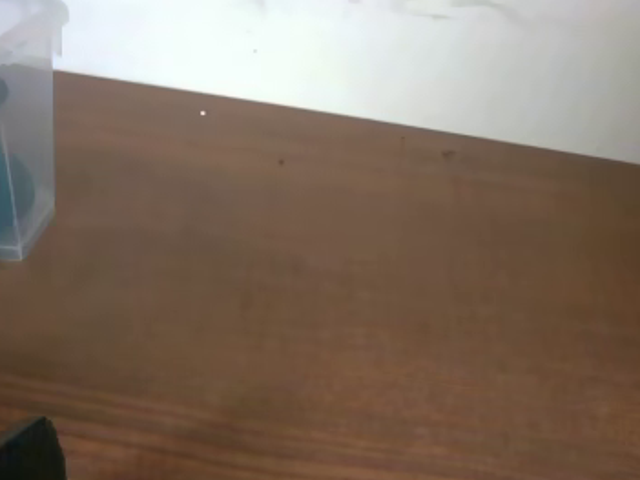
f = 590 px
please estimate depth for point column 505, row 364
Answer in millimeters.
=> Somewhere near 349mm.
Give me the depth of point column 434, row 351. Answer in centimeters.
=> Depth: 34.9cm.
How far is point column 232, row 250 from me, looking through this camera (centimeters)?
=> Close to 40.0cm.
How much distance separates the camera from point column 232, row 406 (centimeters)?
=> Roughly 29.8cm.
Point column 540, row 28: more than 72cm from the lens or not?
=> No
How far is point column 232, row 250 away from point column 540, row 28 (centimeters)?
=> Roughly 36.7cm.
